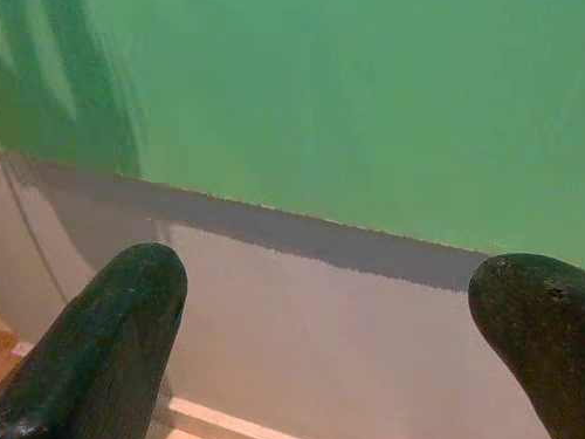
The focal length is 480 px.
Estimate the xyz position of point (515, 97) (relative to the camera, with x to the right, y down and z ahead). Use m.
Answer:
(0.104, -0.057, 0.221)

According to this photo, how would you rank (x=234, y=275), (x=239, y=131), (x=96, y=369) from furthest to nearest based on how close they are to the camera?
(x=234, y=275)
(x=239, y=131)
(x=96, y=369)

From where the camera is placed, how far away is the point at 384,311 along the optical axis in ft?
1.234

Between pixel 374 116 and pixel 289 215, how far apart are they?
0.373ft

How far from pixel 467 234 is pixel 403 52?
0.117 metres

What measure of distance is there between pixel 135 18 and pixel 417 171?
18.4 cm

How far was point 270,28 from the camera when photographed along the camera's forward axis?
0.814 feet

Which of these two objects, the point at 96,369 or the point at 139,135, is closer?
the point at 96,369

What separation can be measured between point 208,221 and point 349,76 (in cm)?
18.9

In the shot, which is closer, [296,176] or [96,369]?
[96,369]

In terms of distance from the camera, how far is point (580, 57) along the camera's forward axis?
20.1cm

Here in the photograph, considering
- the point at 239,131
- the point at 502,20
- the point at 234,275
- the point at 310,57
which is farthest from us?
the point at 234,275

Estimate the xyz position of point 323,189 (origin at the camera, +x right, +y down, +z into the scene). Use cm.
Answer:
(2.0, -1.9, 30.6)

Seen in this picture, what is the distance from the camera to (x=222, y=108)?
0.967ft

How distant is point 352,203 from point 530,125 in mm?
113

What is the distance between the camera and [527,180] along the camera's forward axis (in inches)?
9.63

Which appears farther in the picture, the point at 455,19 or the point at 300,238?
the point at 300,238

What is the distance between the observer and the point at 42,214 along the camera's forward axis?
500 millimetres

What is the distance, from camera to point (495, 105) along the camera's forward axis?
22.7 centimetres

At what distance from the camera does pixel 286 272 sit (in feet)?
1.298

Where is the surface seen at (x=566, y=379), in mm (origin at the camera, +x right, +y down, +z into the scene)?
(44, 25, 73)

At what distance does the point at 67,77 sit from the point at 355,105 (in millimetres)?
207

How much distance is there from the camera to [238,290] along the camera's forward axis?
17.54 inches
